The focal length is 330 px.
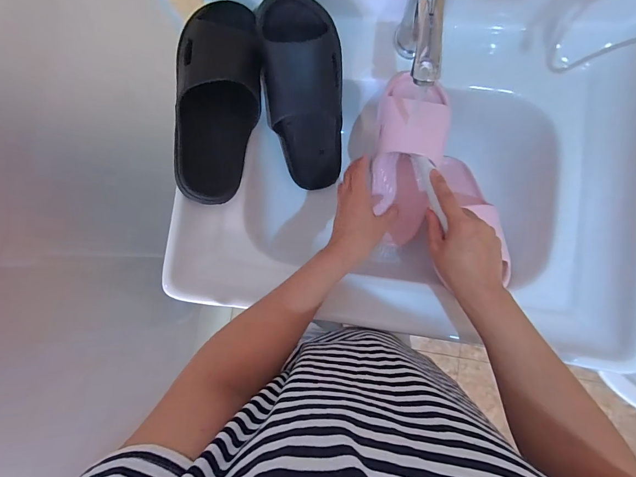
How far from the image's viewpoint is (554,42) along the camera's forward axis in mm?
460

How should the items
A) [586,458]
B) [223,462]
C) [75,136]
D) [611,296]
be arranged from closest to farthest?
[223,462]
[586,458]
[611,296]
[75,136]

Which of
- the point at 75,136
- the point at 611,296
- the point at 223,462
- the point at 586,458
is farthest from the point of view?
the point at 75,136

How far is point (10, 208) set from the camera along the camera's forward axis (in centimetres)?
42.5

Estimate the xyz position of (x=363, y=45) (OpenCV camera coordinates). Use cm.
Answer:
(6.9, -29.4, 50.6)

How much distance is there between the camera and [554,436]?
0.321 metres

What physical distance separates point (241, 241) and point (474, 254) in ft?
1.046

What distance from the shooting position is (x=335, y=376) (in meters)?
0.307

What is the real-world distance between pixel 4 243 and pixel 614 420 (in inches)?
73.89

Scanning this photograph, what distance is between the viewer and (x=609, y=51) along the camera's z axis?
430 millimetres

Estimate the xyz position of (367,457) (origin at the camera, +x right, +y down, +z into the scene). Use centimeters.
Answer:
(2.9, 13.1, 20.3)

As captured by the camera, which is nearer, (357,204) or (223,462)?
(223,462)

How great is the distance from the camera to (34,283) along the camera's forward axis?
0.486 metres

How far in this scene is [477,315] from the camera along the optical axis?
1.222ft

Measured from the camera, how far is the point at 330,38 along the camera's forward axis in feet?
1.485

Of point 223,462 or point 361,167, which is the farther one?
point 361,167

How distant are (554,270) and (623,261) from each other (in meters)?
0.073

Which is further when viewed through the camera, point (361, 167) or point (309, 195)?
point (309, 195)

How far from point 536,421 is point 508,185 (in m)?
0.362

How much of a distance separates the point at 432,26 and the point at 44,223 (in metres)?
0.586

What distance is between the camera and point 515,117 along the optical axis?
0.527m

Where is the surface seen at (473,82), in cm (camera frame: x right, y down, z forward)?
(25.4, -25.6, 54.8)

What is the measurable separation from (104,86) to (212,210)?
0.292 meters
